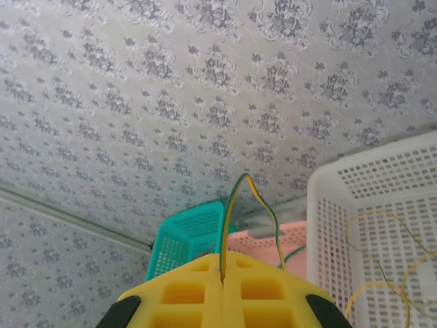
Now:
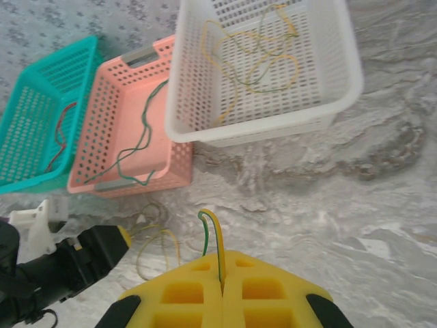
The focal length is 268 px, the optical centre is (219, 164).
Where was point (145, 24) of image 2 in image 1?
[268, 187]
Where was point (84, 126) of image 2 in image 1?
hidden
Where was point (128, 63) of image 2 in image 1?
[253, 237]
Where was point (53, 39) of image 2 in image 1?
[186, 201]
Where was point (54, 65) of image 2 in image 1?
[186, 220]
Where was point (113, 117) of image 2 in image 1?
hidden
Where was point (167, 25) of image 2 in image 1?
[290, 186]
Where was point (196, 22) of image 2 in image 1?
[327, 205]
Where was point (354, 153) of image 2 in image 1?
out of view
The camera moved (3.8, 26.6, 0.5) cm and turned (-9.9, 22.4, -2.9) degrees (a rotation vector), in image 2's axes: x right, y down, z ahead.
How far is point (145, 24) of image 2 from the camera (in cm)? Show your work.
Match in image 1: (268, 187)
Lens distortion: small
Without the rotation = (268, 187) rotated by (9.9, -22.4, 2.9) degrees = (162, 140)
Parallax in y = 140 - 24 = 116 px
Pixels from centre = 140 - 164 = -24 px
Depth = (focal length * move down - pixels from centre * move ahead) / parallax = (268 * 26.6 - (-24) * 0.5) / 116 = (7128.8 - (-12)) / 116 = 7140.8 / 116 = 61.6 cm
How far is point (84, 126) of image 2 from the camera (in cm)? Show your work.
Match in image 1: hidden, so can't triangulate
Depth ~ 50.9 cm
